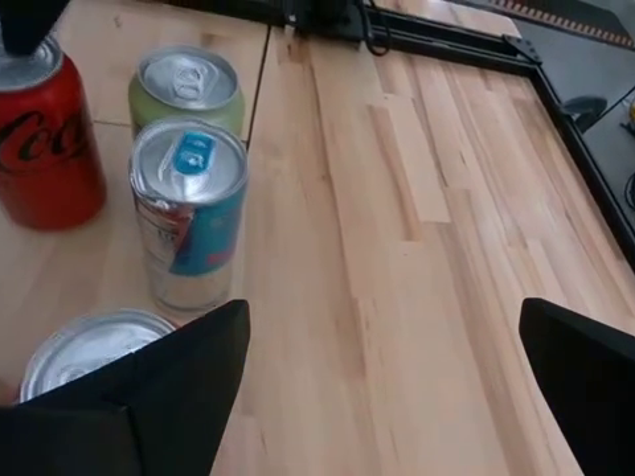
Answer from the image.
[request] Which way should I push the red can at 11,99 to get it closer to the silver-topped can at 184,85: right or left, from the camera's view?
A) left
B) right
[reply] B
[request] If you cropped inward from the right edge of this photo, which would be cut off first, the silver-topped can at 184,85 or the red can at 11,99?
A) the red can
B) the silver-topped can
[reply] B
